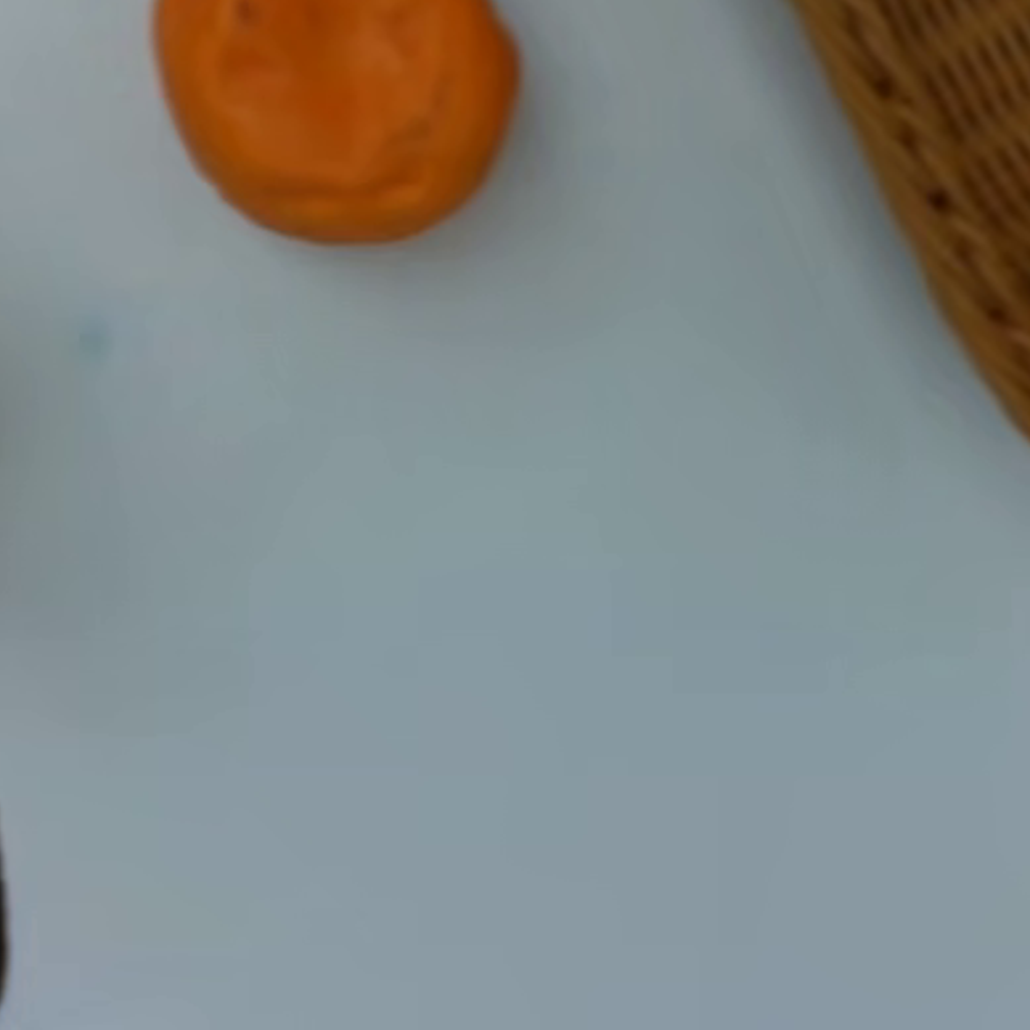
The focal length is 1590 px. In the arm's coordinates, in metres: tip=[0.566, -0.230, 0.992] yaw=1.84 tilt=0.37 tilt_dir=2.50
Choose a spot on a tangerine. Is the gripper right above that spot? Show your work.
Tangerine: pixel (337, 54)
Spot straight below the gripper: (274, 370)
Error right in the picture ≈ 0.009 m
Error up in the picture ≈ 0.066 m
Picture right, in the arm's axes = (cos(yaw), sin(yaw)) = (cos(1.84), sin(1.84)) = (-0.266, 0.964)
Picture up, in the arm's axes = (-sin(yaw), cos(yaw)) = (-0.964, -0.266)
Move = error right · picture right + error up · picture up = 0.009 · (-0.266, 0.964) + 0.066 · (-0.964, -0.266) = (-0.066, -0.009) m
Goal = tip + move = (0.566, -0.230) + (-0.066, -0.009) = (0.500, -0.239) m
Length of the move = √((-0.066)² + (-0.009)²) = 0.067 m
Lined up (within 0.02 m)? 0.067 ≥ 0.02, so no
